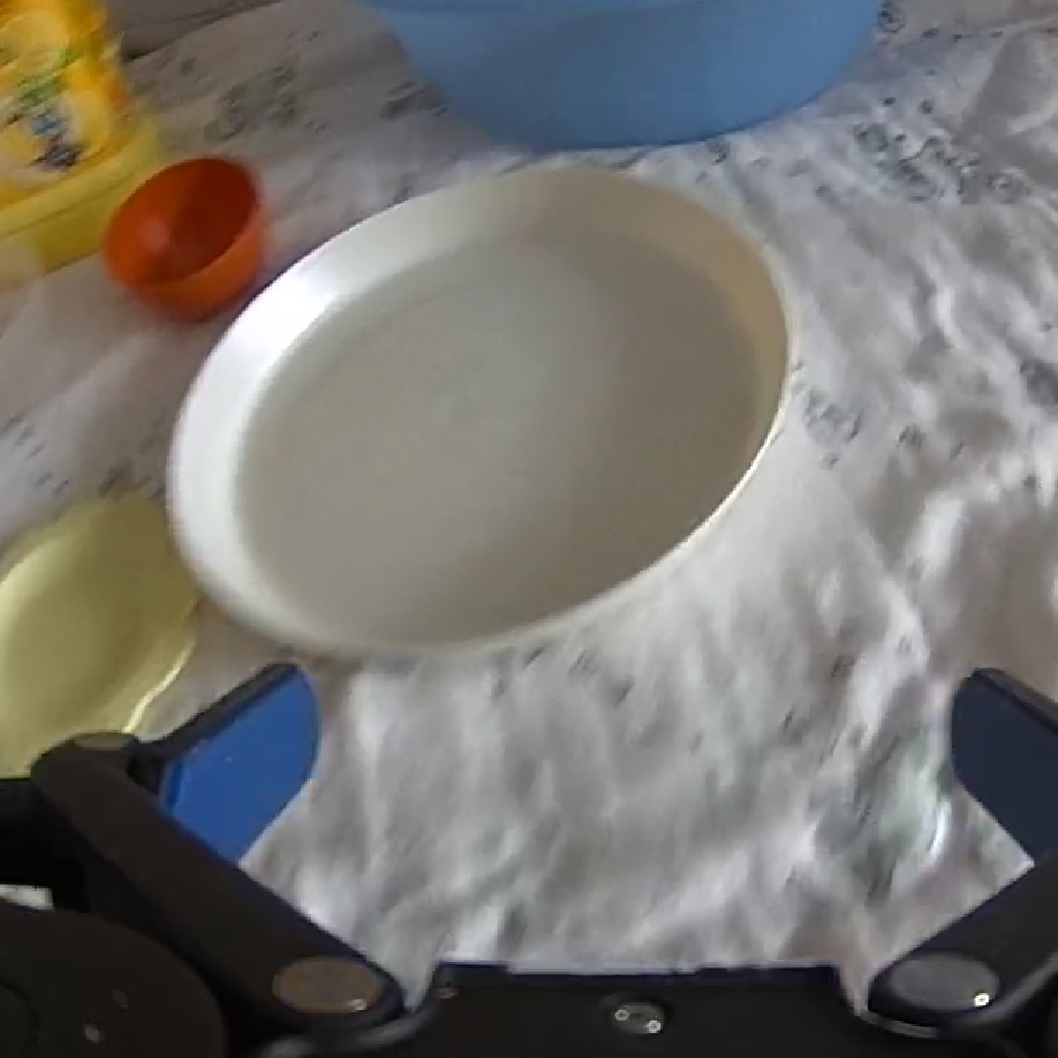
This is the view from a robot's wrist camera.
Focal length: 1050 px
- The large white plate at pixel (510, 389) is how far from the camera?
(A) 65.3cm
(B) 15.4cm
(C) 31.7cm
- C
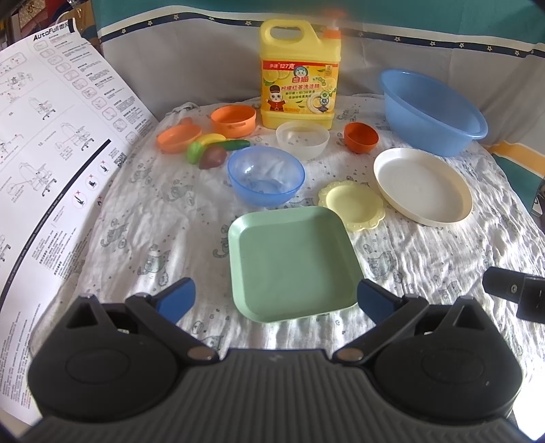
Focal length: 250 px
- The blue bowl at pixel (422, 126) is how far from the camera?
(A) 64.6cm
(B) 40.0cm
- B
